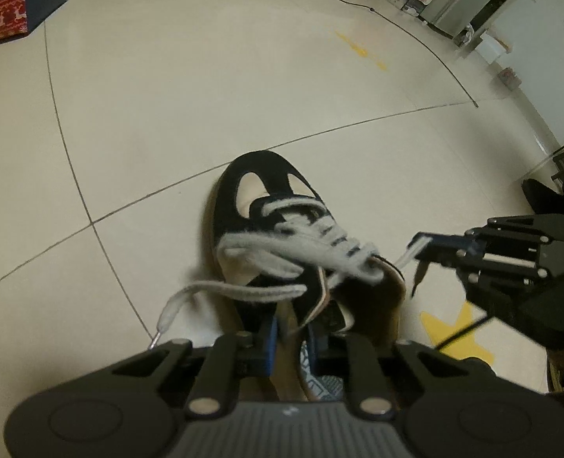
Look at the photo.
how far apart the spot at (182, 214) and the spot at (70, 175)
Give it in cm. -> ~12.1 cm
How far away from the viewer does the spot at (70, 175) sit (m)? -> ~0.217 m
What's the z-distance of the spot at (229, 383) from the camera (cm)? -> ~6.6 cm
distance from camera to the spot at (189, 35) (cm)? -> ~37.9 cm
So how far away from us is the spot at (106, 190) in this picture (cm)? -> ~22.6 cm
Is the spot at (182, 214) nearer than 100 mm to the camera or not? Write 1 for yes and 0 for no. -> 0
